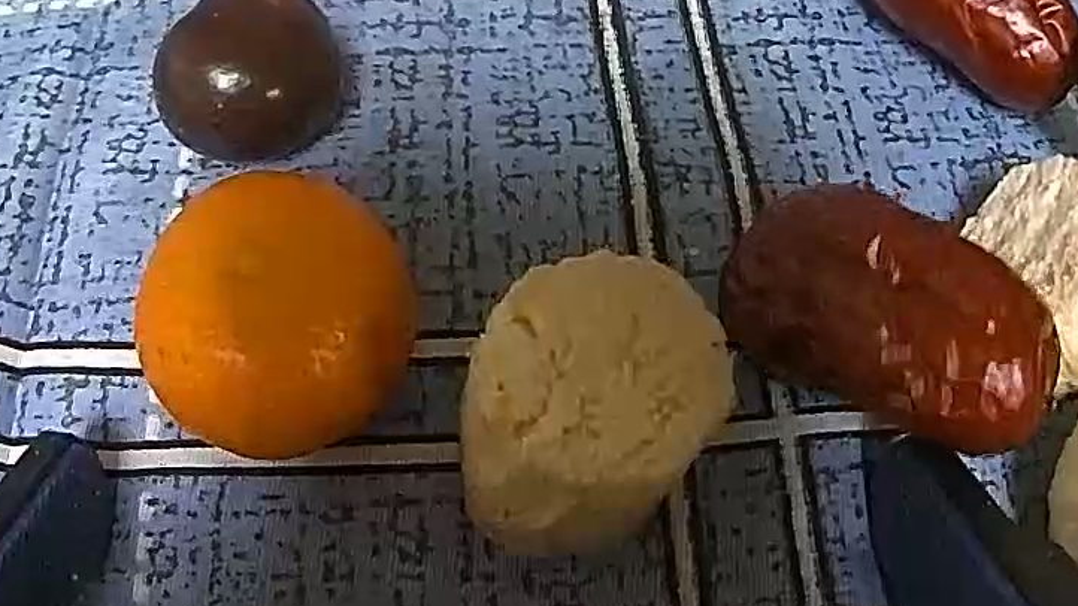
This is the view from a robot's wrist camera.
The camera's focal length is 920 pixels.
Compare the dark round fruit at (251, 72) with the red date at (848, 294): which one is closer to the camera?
the red date
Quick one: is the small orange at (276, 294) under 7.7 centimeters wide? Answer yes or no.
yes
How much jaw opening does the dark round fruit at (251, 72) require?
2.8 centimeters
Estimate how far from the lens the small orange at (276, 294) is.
9.7 centimeters
